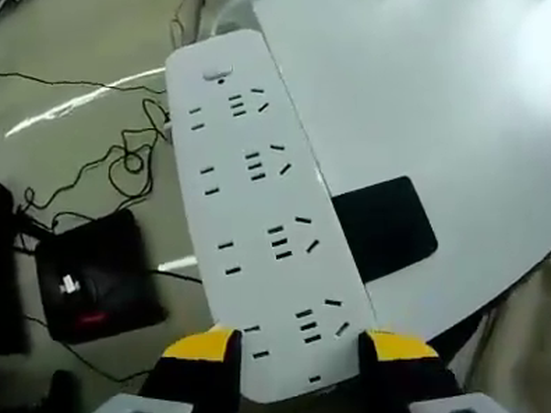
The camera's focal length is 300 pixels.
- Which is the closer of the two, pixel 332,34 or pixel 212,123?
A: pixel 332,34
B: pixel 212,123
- B: pixel 212,123
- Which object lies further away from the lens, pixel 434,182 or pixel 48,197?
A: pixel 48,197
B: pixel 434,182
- A: pixel 48,197
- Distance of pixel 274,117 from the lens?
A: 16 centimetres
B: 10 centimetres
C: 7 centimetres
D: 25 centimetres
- A: 16 centimetres
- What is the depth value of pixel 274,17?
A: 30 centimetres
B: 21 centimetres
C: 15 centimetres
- B: 21 centimetres
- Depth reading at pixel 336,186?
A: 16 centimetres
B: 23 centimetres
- A: 16 centimetres
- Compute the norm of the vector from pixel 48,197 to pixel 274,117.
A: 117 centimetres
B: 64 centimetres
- A: 117 centimetres
